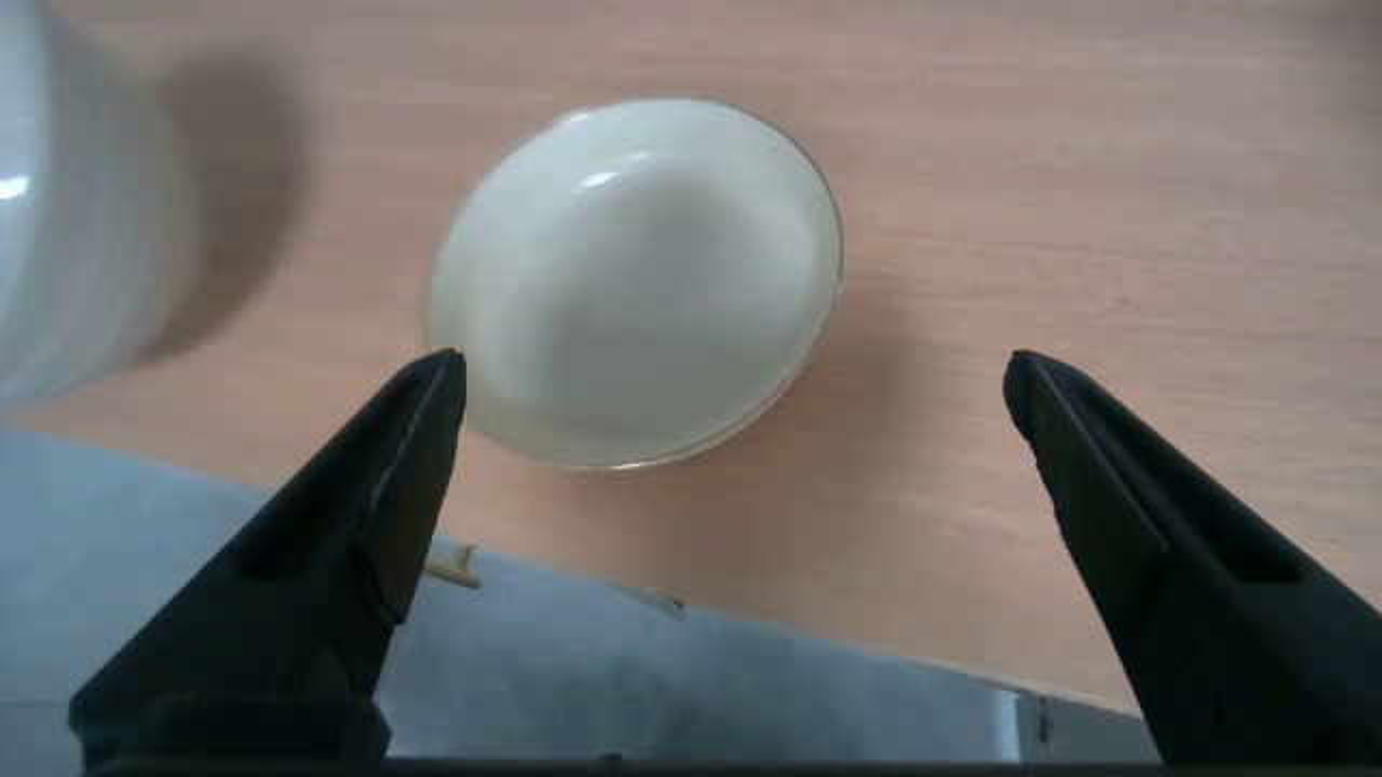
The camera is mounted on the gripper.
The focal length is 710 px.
Before I do anything, I need to know how wide the bowl at <640, 262> is. (in centimeters) A rough figure will do. Answer in a sentence. Width-wise, the bowl at <640, 262> comes in at 13 centimeters.
Need depth of the bowl at <640, 262> from the camera. (in centimeters) A rough figure will do. Answer in a sentence. The camera sees the bowl at <640, 262> at a depth of 23 centimeters.
